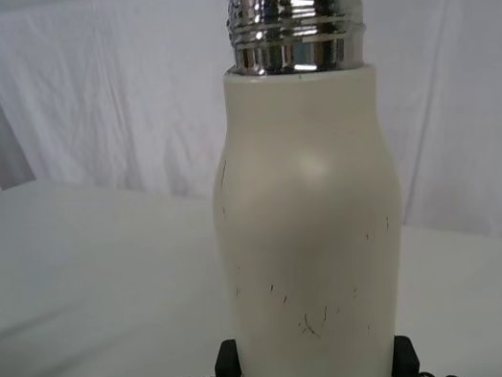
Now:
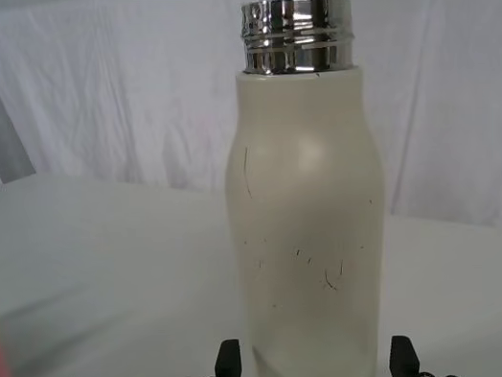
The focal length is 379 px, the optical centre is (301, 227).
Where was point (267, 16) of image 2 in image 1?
[260, 3]
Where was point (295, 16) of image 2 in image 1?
[293, 2]
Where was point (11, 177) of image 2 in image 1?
[11, 184]
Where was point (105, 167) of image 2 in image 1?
[105, 173]
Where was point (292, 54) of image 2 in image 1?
[290, 49]
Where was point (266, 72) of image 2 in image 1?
[259, 72]
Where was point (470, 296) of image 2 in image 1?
[492, 321]
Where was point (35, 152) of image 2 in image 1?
[35, 157]
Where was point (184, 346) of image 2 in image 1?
[176, 376]
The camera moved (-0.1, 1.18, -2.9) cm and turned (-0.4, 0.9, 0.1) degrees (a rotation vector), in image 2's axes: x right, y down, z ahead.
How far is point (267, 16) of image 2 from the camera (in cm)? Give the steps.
Match in image 1: (260, 3)
Lens distortion: small
With the camera's turn undone = (260, 3) rotated by (0.4, -0.9, -0.1) degrees = (253, -1)
Shift in y = -1 - 16 = -17 px
Pixels from centre = -1 - 227 = -228 px
Depth = (focal length * move down - pixels from centre * move ahead) / shift = (379 * 1.18 - (-228) * (-2.9)) / (-17) = (447.22 - 661.2) / (-17) = -213.98 / (-17) = 12.6 cm
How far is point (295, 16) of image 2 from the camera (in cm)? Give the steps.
Match in image 1: (293, 2)
Lens distortion: small
With the camera's turn undone = (293, 2) rotated by (0.4, -0.9, -0.1) degrees = (287, -2)
Shift in y = -2 - 16 = -18 px
Pixels from centre = -2 - 227 = -229 px
Depth = (focal length * move down - pixels from centre * move ahead) / shift = (379 * 1.18 - (-229) * (-2.9)) / (-18) = (447.22 - 664.1) / (-18) = -216.88 / (-18) = 12.0 cm
